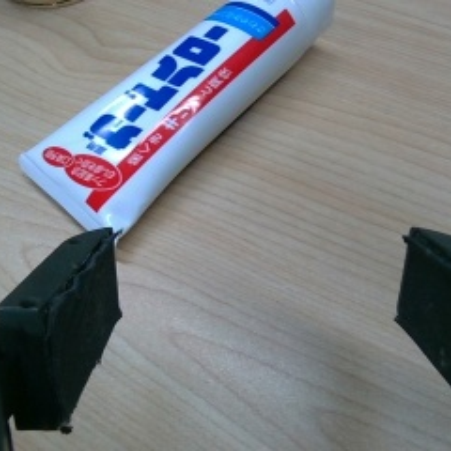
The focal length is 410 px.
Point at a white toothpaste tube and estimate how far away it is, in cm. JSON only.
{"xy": [102, 164], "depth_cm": 15.2}
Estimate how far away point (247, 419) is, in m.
0.120
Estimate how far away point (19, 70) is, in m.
0.214
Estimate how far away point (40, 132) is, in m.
0.188
